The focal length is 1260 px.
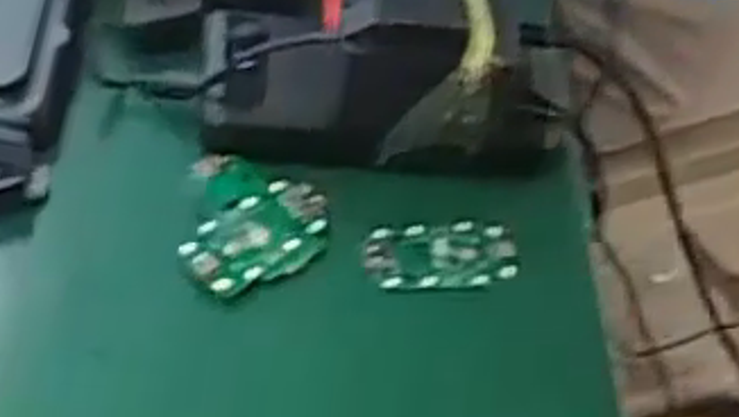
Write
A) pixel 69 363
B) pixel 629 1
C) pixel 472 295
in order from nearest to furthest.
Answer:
1. pixel 69 363
2. pixel 472 295
3. pixel 629 1

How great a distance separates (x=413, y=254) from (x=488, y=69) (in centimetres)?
8.4

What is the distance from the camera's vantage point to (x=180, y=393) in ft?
1.600

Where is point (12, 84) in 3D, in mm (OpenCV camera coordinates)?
(-151, -52, 527)

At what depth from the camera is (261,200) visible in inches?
20.90

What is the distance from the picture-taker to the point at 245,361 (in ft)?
1.607

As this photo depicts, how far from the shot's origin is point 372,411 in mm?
502

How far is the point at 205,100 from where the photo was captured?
54.3 cm

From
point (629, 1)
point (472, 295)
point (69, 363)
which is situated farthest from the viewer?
point (629, 1)

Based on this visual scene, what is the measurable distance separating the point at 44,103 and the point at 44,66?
0.018 meters

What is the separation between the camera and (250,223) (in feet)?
1.718

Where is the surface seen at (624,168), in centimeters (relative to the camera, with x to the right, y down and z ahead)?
(18.5, -2.9, 93.2)

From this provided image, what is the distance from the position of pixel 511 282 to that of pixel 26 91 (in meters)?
0.220

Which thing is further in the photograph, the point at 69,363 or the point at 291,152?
the point at 291,152

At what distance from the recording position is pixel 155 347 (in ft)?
1.590

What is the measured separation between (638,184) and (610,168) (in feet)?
0.108

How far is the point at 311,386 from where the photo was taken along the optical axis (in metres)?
0.496

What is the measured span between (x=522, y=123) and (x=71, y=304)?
0.697 feet

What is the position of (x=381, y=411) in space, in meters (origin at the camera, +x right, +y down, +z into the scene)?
(0.005, 0.080, 0.503)

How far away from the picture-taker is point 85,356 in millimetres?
481

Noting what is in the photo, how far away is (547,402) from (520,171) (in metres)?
0.110

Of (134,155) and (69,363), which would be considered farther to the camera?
(134,155)

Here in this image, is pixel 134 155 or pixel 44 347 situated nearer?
pixel 44 347
